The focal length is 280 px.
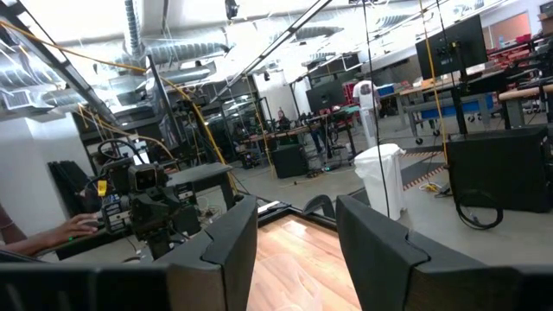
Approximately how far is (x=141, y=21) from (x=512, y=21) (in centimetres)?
558.3

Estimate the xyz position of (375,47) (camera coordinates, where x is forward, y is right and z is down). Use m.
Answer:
(5.743, 2.081, -2.239)

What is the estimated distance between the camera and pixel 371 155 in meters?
2.410

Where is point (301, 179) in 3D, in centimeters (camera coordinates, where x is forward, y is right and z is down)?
(490.0, 46.8, 39.0)

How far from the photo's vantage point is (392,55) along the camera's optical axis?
5721 mm

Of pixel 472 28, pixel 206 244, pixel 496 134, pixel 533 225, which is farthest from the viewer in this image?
pixel 472 28

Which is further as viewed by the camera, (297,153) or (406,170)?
(297,153)

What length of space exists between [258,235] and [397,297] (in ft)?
2.367

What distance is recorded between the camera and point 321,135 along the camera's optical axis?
16.644 ft

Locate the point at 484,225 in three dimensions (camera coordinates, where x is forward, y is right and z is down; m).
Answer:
(1.974, 1.493, 0.485)

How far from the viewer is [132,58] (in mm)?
4240

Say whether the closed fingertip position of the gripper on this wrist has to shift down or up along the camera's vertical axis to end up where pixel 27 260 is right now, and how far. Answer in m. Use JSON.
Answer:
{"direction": "down", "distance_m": 0.206}

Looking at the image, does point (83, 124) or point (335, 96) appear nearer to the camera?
point (335, 96)

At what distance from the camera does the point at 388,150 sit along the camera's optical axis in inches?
97.21

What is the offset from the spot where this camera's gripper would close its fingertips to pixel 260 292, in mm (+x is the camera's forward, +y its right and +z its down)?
(384, -35, 221)

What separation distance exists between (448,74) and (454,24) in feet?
1.553

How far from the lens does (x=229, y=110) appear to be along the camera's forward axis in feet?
19.082

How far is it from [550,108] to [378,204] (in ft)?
4.606

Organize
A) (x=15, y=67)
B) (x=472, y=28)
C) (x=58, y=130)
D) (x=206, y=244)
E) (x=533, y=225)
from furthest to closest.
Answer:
(x=58, y=130)
(x=15, y=67)
(x=472, y=28)
(x=533, y=225)
(x=206, y=244)

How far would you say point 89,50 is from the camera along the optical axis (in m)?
4.056

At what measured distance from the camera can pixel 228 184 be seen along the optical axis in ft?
4.233

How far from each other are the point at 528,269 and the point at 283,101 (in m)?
5.863

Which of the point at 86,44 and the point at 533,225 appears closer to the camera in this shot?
the point at 533,225

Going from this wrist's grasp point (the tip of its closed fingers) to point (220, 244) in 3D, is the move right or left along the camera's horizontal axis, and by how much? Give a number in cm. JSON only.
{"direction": "left", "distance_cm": 2.3}

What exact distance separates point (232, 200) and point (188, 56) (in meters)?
4.226

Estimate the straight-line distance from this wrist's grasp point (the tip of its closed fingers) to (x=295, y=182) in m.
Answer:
4.737

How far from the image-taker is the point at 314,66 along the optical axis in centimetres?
579.4
